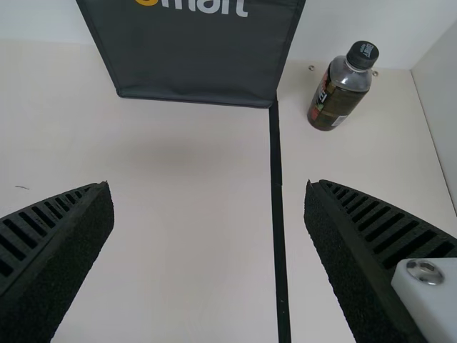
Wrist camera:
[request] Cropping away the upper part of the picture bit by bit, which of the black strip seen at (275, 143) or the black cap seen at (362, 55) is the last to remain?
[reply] the black strip
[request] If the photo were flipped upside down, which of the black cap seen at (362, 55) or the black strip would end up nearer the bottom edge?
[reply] the black cap
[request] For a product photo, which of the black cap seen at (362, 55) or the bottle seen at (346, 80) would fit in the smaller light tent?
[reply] the black cap
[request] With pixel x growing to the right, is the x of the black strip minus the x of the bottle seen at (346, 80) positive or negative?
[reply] negative
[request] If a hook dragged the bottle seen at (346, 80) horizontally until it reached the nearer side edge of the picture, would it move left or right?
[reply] right
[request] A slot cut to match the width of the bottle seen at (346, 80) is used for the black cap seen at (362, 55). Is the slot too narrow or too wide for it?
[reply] too wide
